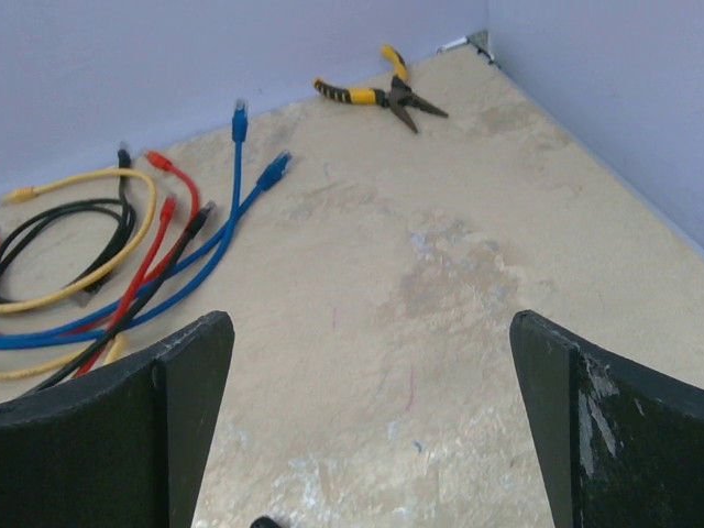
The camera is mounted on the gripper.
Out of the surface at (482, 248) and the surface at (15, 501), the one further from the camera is the surface at (482, 248).
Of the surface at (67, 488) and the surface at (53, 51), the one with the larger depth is the surface at (53, 51).
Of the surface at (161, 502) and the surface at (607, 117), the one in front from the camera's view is the surface at (161, 502).
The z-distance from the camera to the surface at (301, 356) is thirty-one centimetres.
